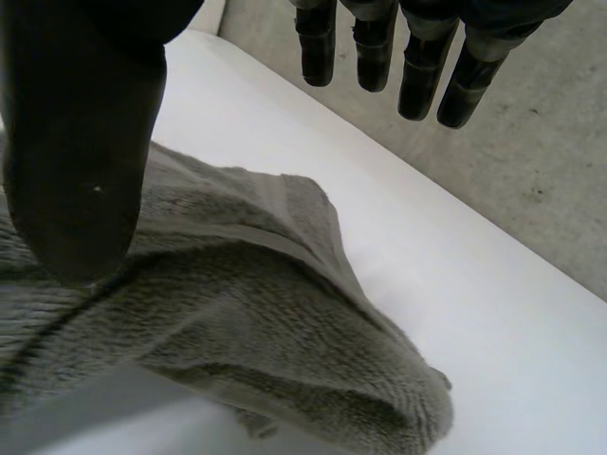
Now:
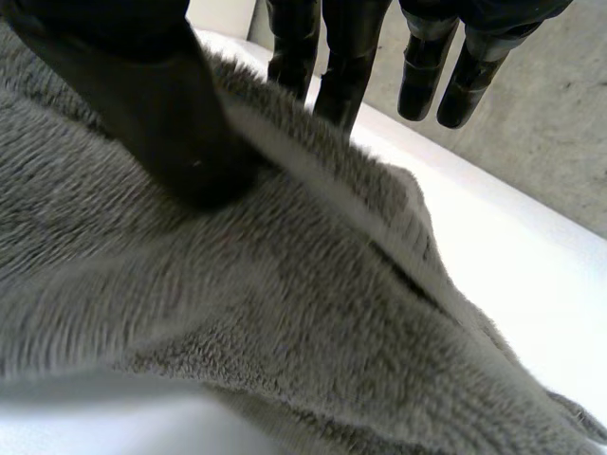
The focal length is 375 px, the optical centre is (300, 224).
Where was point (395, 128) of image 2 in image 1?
[351, 135]
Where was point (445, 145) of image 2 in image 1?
[398, 153]
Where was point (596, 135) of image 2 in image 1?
[525, 155]
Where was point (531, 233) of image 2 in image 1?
[463, 243]
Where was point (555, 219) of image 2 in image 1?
[487, 229]
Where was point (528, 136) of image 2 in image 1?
[470, 151]
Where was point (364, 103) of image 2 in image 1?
[326, 107]
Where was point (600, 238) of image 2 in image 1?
[524, 247]
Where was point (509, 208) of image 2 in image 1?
[447, 218]
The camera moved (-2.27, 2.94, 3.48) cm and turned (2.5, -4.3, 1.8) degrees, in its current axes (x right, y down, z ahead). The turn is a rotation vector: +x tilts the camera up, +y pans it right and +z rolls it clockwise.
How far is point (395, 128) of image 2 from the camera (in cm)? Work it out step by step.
In image 1: (351, 135)
Lens distortion: small
With the camera's turn undone = (351, 135) rotated by (-2.5, 4.3, -1.8) degrees = (377, 149)
Disparity in y = 149 - 128 = 21 px
Pixels from centre = 149 - 224 = -75 px
Depth = (focal length * move down - pixels from centre * move ahead) / disparity = (375 * 2.94 - (-75) * 3.48) / 21 = (1102.5 - (-261)) / 21 = 1363.5 / 21 = 64.9 cm
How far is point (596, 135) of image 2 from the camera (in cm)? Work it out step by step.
In image 1: (525, 155)
Lens distortion: small
With the camera's turn undone = (525, 155) rotated by (-2.5, 4.3, -1.8) degrees = (561, 161)
Disparity in x = 561 - 596 = -35 px
Pixels from centre = 561 - 300 = 261 px
Depth = (focal length * move right - pixels from centre * move ahead) / disparity = (375 * (-2.27) - 261 * 3.48) / (-35) = (-851.25 - 908.28) / (-35) = -1759.53 / (-35) = 50.3 cm
